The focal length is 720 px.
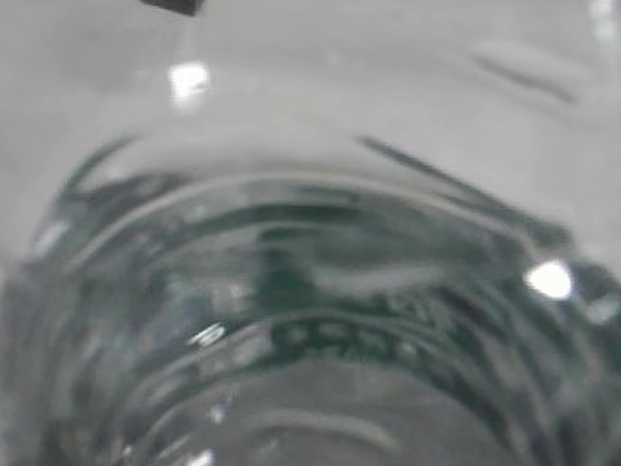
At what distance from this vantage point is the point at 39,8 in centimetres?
40.1

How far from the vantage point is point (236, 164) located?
294 mm

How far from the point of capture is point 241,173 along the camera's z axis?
11.34 inches

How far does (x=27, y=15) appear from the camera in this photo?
0.391 m

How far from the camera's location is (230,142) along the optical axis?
311mm

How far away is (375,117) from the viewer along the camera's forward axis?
0.348m

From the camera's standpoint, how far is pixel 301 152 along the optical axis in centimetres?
31.0

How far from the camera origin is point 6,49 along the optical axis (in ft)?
1.160
